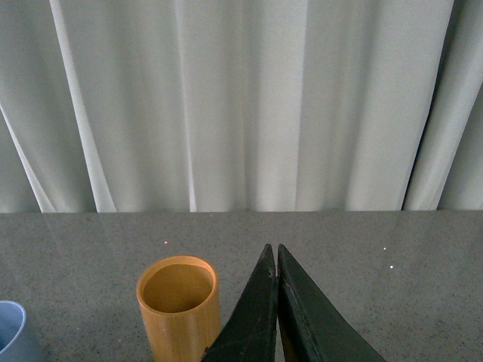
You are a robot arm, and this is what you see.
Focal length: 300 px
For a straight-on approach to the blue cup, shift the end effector 0.22 m to the left and 0.20 m down.
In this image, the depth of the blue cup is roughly 0.28 m.
